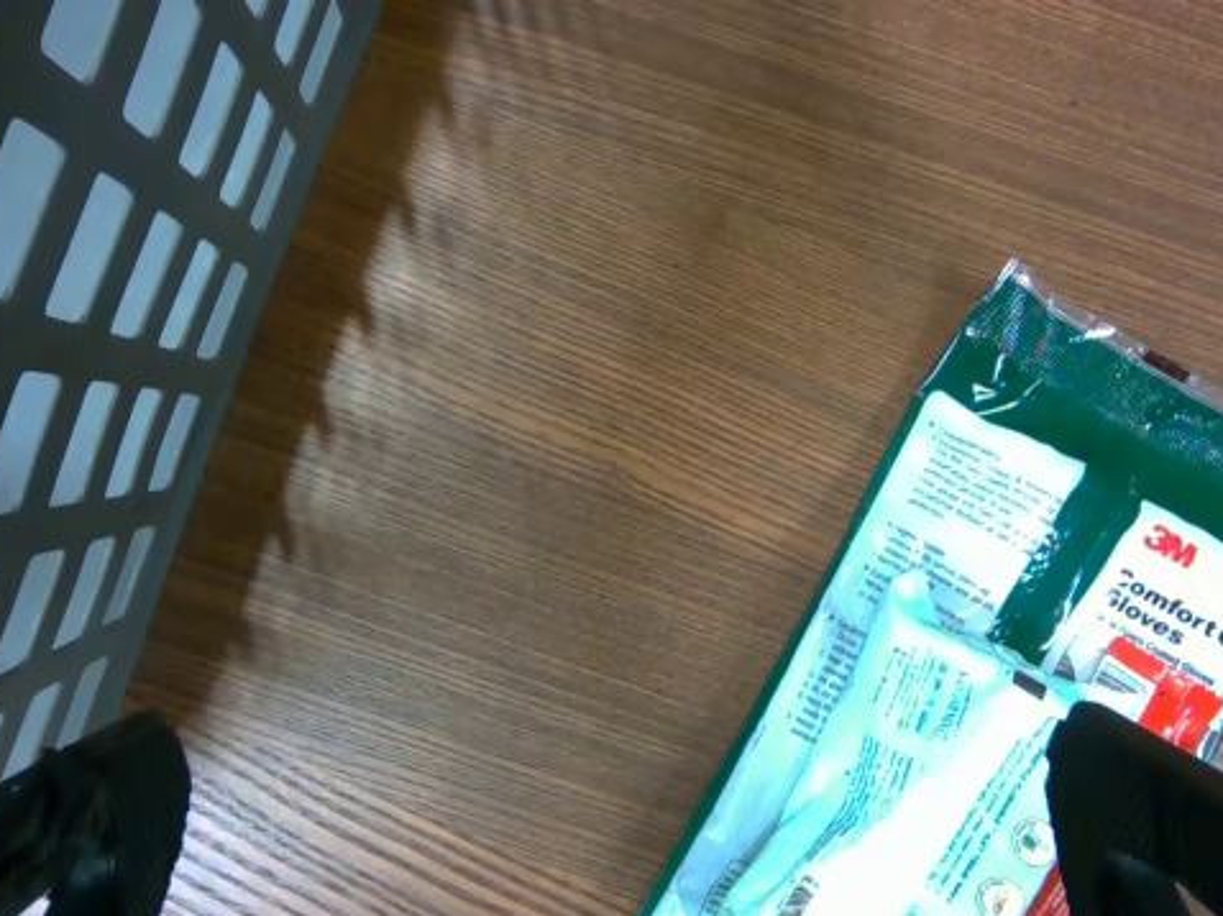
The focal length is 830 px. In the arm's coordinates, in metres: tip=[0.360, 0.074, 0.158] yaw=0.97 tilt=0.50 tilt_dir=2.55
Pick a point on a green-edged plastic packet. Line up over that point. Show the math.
Green-edged plastic packet: at (1104, 523)
Where the gripper would land: (617, 590)
Error right in the image ~ 0.150 m
Error up in the image ~ 0.024 m
Image right, in the arm's axes = (cos(yaw), sin(yaw)) = (cos(0.97), sin(0.97)) = (0.565, 0.825)
Image up, in the arm's axes = (-sin(yaw), cos(yaw)) = (-0.825, 0.565)
Move = error right * image right + error up * image up = 0.150 * (0.565, 0.825) + 0.024 * (-0.825, 0.565) = (0.065, 0.137) m
Target = tip + move = (0.360, 0.074) + (0.065, 0.137) = (0.425, 0.211) m
Length of the move = sqrt(0.065**2 + 0.137**2) = 0.152 m
Lined up already (within 0.02 m)? 0.152 >= 0.02, so no
